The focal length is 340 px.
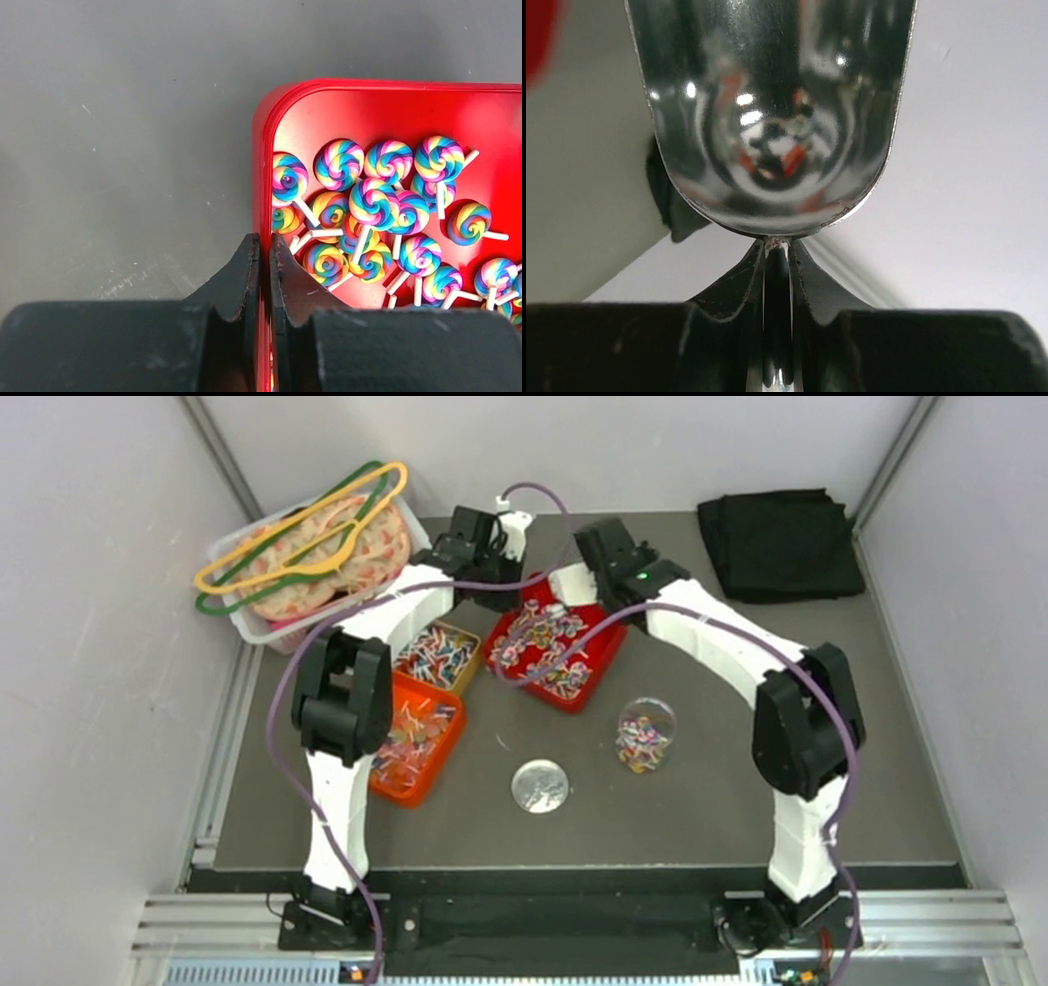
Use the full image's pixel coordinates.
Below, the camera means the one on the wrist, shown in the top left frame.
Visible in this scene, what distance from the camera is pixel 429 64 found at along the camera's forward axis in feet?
0.71

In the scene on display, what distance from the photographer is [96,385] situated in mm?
29

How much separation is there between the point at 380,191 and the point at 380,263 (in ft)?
0.14

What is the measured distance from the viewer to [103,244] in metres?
0.20

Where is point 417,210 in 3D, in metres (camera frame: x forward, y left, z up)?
(0.182, -0.084, -0.008)

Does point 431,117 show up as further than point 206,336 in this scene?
Yes

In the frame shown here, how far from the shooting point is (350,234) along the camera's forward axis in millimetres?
184

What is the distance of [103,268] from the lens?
206 mm

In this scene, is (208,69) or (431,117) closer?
(431,117)

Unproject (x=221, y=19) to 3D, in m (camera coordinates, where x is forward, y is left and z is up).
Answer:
(0.198, 0.023, 0.103)

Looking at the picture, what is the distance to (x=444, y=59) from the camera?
0.713 ft

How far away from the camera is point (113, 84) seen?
195mm

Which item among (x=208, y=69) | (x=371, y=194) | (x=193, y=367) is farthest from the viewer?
(x=208, y=69)

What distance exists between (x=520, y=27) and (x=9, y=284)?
14.13 inches

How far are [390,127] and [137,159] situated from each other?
0.470 ft

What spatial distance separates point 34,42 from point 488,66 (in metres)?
0.28

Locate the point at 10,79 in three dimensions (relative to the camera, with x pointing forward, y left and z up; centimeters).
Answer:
(18.8, 13.9, 6.5)

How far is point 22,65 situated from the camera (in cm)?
18.8

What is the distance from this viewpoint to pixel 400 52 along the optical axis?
21.3cm

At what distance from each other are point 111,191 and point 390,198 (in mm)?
158

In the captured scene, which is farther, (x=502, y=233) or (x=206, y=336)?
(x=502, y=233)

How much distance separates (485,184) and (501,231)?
0.03 meters

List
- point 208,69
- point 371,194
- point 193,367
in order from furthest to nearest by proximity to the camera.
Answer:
point 208,69, point 371,194, point 193,367
